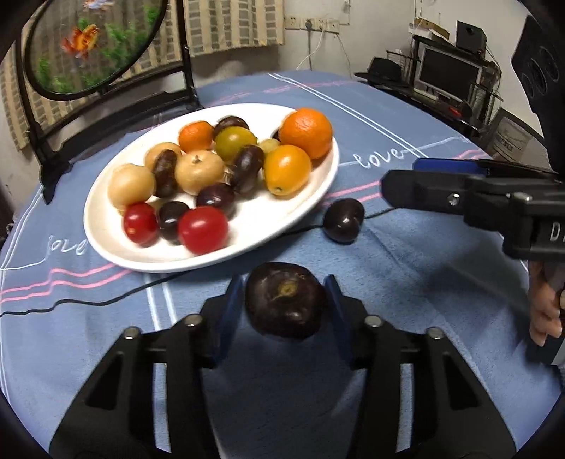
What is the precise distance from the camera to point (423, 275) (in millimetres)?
128

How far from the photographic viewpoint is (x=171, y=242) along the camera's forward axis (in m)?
0.148

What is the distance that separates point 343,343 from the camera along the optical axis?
0.248ft

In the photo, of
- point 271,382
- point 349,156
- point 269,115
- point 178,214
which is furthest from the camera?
point 269,115

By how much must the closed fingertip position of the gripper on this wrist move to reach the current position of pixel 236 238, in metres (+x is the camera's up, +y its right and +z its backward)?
(0.024, -0.032, -0.019)

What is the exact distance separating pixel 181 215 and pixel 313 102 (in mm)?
307

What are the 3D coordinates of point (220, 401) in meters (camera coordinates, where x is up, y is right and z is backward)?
(-0.096, -0.033, -0.084)

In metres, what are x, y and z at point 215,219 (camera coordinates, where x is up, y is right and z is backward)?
(0.003, -0.040, -0.126)

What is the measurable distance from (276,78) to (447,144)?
406mm

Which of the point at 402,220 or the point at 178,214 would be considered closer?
the point at 178,214

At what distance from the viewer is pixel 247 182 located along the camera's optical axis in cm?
15.9

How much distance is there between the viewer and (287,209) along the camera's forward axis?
163mm

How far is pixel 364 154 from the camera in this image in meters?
0.228

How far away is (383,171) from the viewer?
20.7 centimetres

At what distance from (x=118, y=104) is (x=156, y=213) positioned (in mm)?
1008

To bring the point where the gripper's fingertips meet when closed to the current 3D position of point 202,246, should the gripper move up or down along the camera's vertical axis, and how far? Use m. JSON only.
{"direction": "up", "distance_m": 0.021}

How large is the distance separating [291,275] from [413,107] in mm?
471

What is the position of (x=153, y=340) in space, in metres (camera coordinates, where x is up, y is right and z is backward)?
(-0.048, -0.053, -0.068)

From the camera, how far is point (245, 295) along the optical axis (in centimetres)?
11.6

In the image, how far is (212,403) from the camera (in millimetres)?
83

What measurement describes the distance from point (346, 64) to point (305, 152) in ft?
4.212

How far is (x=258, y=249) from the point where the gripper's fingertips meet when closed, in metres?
0.032

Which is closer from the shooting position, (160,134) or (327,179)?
(327,179)

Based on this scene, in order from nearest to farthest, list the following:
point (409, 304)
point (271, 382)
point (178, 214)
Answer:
1. point (271, 382)
2. point (409, 304)
3. point (178, 214)

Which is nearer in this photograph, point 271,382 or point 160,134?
point 271,382

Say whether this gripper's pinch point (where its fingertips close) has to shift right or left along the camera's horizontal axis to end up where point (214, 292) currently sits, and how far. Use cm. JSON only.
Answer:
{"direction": "left", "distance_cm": 4.3}

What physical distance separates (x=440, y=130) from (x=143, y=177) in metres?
0.436
